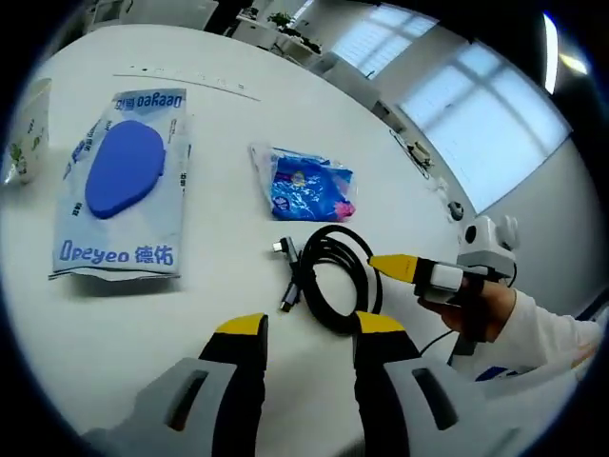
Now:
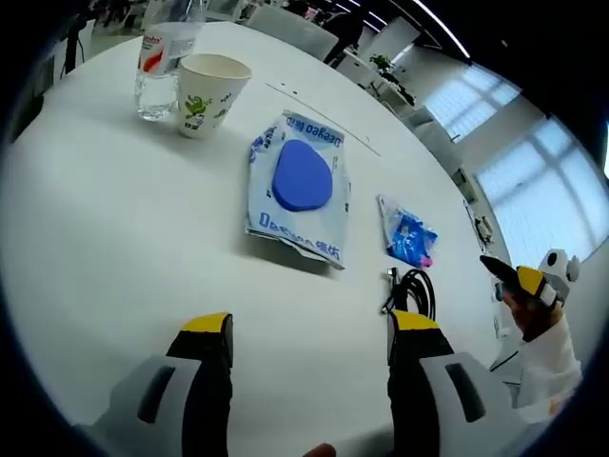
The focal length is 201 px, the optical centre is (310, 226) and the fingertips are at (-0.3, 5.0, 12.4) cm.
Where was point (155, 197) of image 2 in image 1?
out of view
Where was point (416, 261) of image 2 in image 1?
[327, 214]
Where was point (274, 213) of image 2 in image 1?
[79, 235]
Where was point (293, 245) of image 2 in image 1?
[95, 271]
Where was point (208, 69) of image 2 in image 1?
out of view
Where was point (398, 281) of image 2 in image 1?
[295, 256]
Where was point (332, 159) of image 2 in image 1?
[169, 124]
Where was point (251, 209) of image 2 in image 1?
[55, 242]
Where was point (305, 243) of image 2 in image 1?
[115, 261]
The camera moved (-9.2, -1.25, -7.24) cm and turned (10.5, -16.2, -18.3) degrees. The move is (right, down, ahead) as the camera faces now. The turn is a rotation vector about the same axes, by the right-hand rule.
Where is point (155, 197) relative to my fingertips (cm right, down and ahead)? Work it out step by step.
Same point in image 1: out of view, so can't triangulate
Depth ~ 13.1 cm
Right of the camera ~ -13.0 cm
Down from the camera ~ -2.4 cm
From the fingertips = (right, down, depth) - fingertips = (-13.0, -2.4, 13.1) - (-0.3, 5.0, 12.4) = (-12.7, -7.4, 0.7) cm
Is that point where the fingertips would close? no
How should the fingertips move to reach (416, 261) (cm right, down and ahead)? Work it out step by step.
Same point in image 1: (327, 214)
Lens distortion: too large to triangulate
Depth ~ 29.5 cm
Right of the camera ~ 17.4 cm
Down from the camera ~ 5.8 cm
From the fingertips = (right, down, depth) - fingertips = (17.4, 5.8, 29.5) - (-0.3, 5.0, 12.4) = (17.7, 0.8, 17.1) cm
Is that point where the fingertips would close? no
